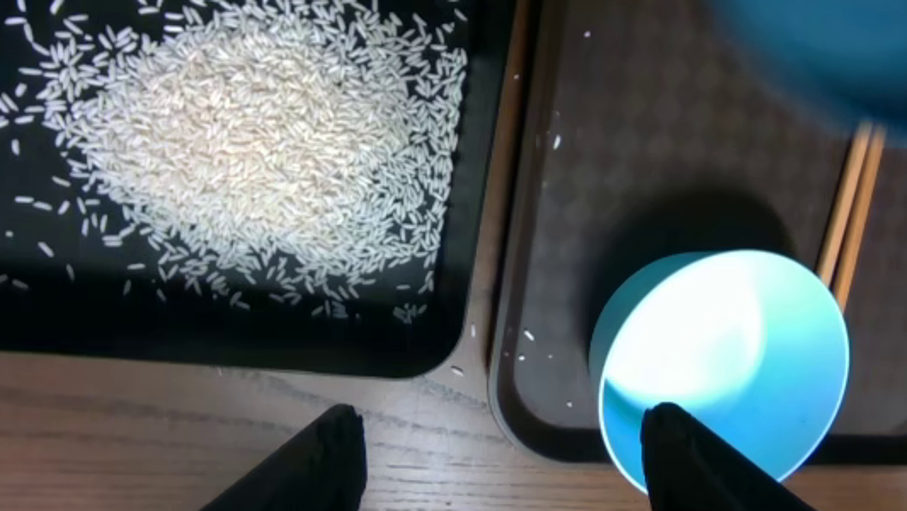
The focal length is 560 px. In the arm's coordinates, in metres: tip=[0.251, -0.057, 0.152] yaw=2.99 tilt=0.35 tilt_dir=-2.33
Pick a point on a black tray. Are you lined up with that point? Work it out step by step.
Black tray: at (70, 319)
Spot straight below the gripper: (424, 253)
Error right in the image ≈ -0.142 m
Error up in the image ≈ -0.021 m
Image right, in the arm's axes = (cos(yaw), sin(yaw)) = (cos(2.99), sin(2.99)) = (-0.989, 0.151)
Image up, in the arm's axes = (-sin(yaw), cos(yaw)) = (-0.151, -0.989)
Move = error right * image right + error up * image up = -0.142 * (-0.989, 0.151) + (-0.021) * (-0.151, -0.989) = (0.144, -0.001) m
Goal = tip + move = (0.251, -0.057) + (0.144, -0.001) = (0.395, -0.058) m
Length of the move = sqrt(0.144^2 + (-0.001)^2) = 0.144 m
Lined up (within 0.02 m)? 0.144 >= 0.02, so no
